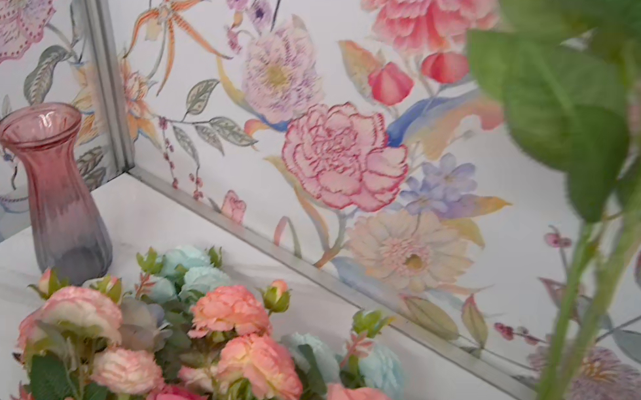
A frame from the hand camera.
Input: How much distance separates the camera from the spot at pixel column 625, row 391?
Output: roughly 0.491 meters
Input: Depth estimate for the spot at pixel column 404, row 168, please.
Output: roughly 0.506 meters
Input: I need to know which of the spot at pixel column 329, row 271 and the spot at pixel column 377, row 8 is farther from the camera.
Output: the spot at pixel column 329, row 271
Input: From where this photo was taken, how far away is the spot at pixel column 366, row 314?
Output: roughly 0.491 meters
Input: Is the spot at pixel column 72, row 397 or is the spot at pixel column 137, row 202 the farther one from the camera?
Output: the spot at pixel column 137, row 202
Input: Give the 3D distance separating the spot at pixel column 366, row 314 and the spot at pixel column 625, row 391.
Output: roughly 0.229 meters
Input: What's the straight distance from the spot at pixel column 377, row 8 over to the spot at pixel column 329, row 271?
Output: roughly 0.313 meters
Input: Checking: how far is the spot at pixel column 137, row 202 from the spot at pixel column 404, row 168?
Output: roughly 0.443 meters
